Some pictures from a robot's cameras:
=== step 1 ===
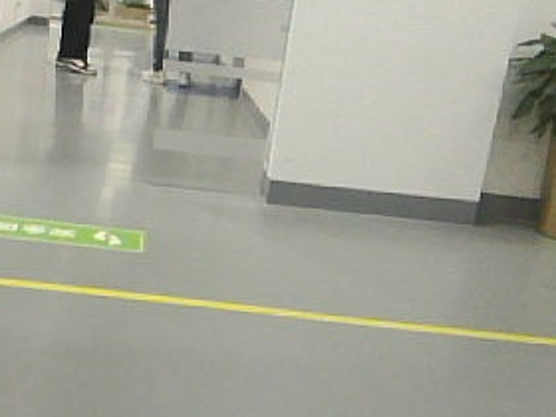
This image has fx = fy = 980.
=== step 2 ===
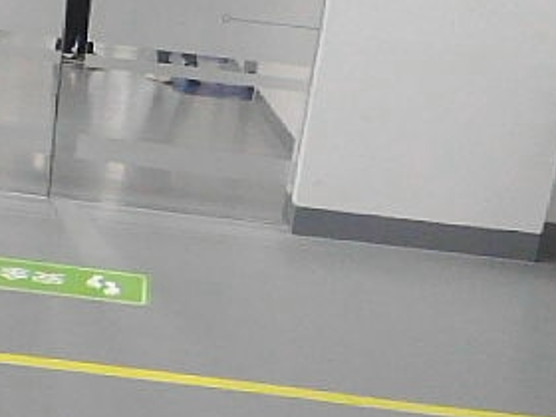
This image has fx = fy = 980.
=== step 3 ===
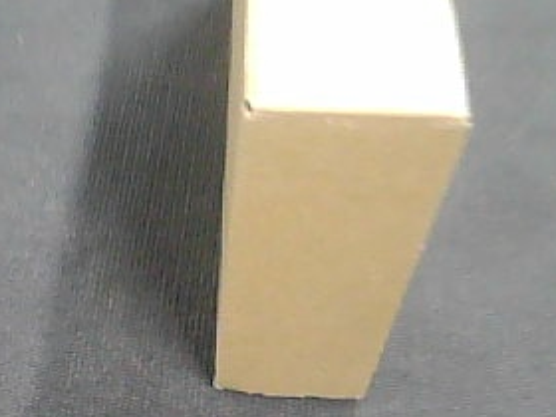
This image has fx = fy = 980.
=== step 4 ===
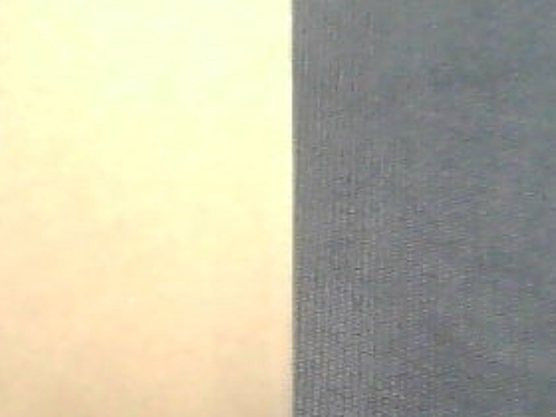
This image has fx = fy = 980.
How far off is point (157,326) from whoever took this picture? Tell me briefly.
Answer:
Roughly 0.4 feet.
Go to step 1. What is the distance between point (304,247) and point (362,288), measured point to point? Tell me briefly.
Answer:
Best guess: 1.4 feet.
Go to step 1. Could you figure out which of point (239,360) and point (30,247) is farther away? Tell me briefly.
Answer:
point (30,247)
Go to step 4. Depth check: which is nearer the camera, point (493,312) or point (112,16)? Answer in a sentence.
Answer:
I'd say point (112,16).
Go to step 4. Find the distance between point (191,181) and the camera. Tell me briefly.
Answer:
Somewhere near 0.5 feet.
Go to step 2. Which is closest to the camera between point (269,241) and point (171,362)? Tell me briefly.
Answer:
point (171,362)
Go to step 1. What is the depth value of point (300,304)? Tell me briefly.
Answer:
Approximately 10.1 feet.
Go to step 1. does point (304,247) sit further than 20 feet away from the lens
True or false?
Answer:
false
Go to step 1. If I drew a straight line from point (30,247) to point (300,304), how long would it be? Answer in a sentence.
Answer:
It's about 3.0 feet.
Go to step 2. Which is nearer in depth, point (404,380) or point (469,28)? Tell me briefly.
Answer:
Should be point (404,380).
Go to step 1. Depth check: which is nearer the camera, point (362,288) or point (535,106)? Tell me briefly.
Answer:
Point (362,288), it seems.
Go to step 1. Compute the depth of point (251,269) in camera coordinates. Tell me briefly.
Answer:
Looks like 10.9 feet.
